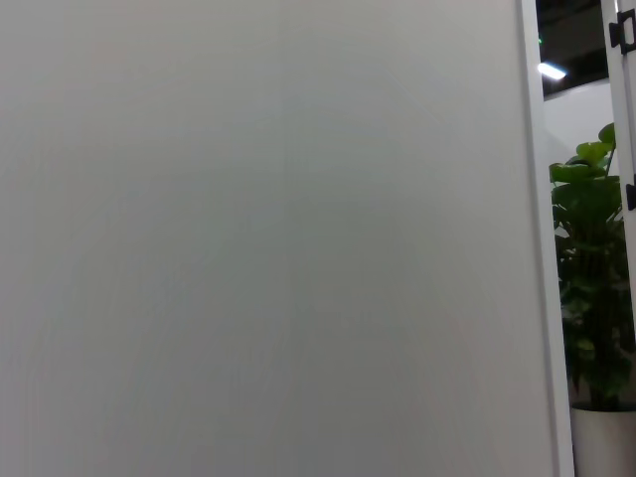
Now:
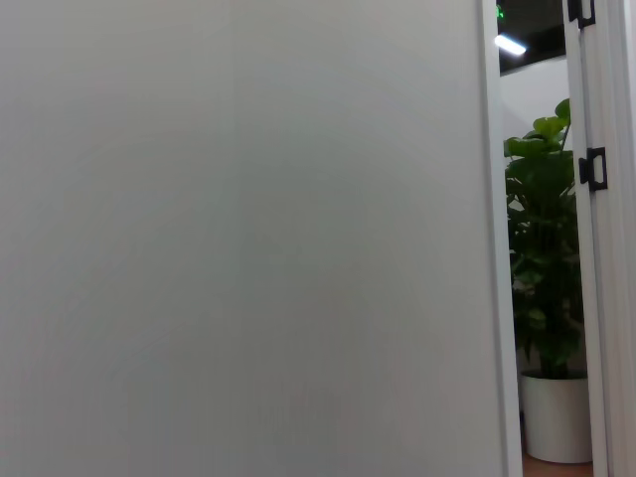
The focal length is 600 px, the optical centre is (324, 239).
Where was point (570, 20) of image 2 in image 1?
[613, 45]
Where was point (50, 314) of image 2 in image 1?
[110, 343]
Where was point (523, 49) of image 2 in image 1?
[562, 73]
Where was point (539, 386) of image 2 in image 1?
[589, 418]
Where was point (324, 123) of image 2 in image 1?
[369, 154]
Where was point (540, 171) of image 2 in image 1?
[585, 197]
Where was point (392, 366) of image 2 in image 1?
[439, 396]
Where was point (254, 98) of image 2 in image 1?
[302, 132]
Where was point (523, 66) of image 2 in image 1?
[563, 90]
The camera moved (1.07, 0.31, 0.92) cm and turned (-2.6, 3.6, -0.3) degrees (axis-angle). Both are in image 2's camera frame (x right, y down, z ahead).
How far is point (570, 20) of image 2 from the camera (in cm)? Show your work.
Match in image 1: (613, 45)
Lens distortion: small
Without the rotation = (613, 45) rotated by (2.6, -3.6, 0.3) degrees = (573, 22)
Shift in x = 573 − 570 = 3 px, too small to triangulate
Depth ≈ 170.6 cm
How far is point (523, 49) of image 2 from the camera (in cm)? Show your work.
Match in image 1: (562, 73)
Lens distortion: small
Without the rotation = (562, 73) rotated by (2.6, -3.6, 0.3) degrees = (523, 49)
Shift in x = 523 − 523 = 0 px, too small to triangulate
Depth ≈ 387.0 cm
